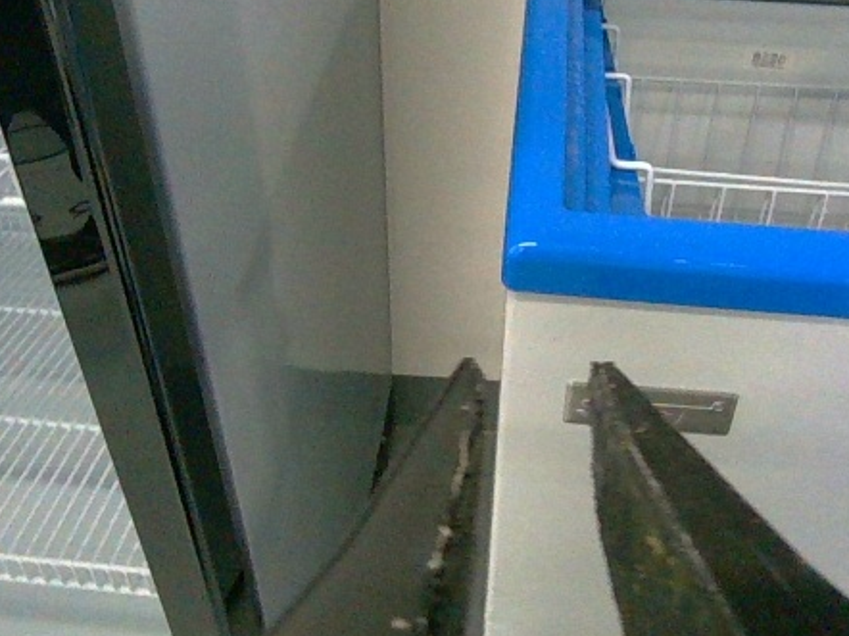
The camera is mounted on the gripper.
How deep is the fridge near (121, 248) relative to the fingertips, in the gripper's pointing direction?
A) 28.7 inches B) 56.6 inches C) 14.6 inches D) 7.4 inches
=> D)
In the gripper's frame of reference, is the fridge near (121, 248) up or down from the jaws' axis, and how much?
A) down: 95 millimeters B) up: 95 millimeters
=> A)
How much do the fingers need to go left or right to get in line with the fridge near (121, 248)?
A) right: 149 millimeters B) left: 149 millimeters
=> B)
